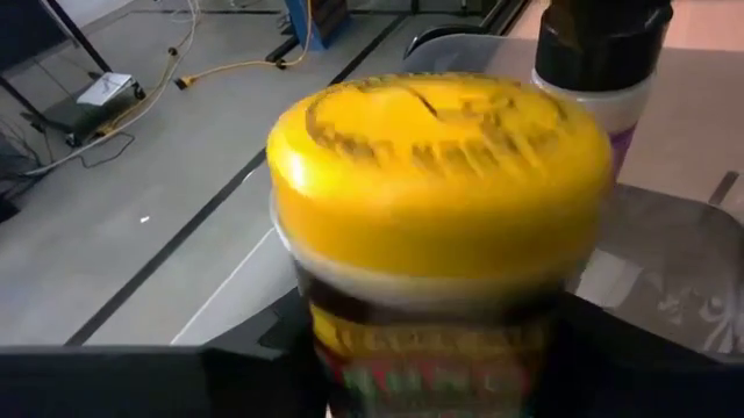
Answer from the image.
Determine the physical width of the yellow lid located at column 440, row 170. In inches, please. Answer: 2.1 in.
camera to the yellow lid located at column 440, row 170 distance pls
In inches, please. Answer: 2.1 in.
